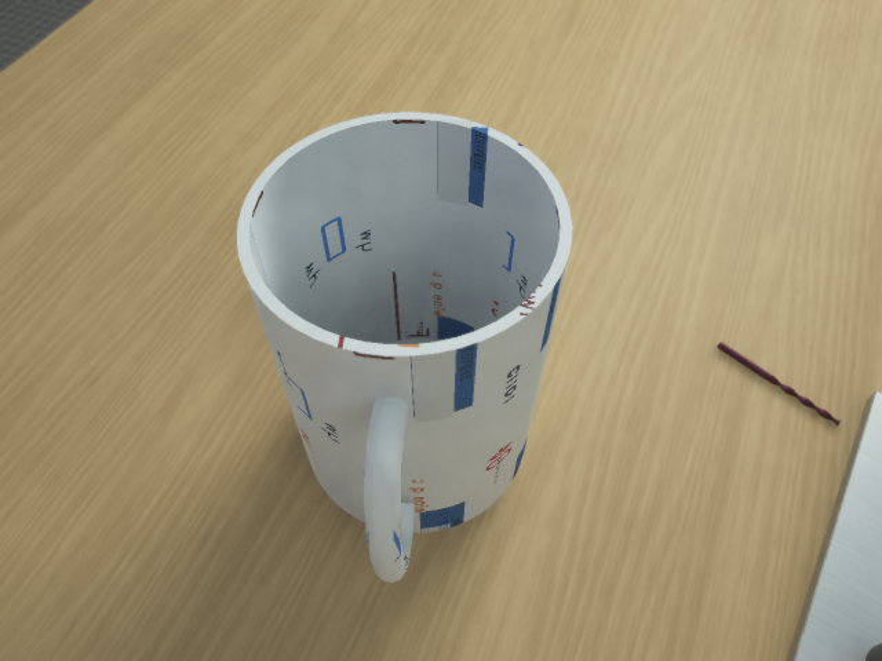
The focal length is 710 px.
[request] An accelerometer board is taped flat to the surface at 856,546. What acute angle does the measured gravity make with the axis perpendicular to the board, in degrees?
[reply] 0°.
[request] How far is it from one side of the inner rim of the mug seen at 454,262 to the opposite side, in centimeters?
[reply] 9.2 cm.
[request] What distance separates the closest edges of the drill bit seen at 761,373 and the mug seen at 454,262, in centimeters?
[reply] 10.2 cm.
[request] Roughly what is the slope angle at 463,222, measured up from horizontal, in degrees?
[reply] 90°.
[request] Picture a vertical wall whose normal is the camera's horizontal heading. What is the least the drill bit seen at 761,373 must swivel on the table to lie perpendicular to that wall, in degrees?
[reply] 46°.
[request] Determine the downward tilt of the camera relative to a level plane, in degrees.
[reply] 54°.
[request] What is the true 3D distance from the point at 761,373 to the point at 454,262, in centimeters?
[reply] 15.8 cm.
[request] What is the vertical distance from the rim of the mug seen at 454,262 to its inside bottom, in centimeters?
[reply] 12.9 cm.
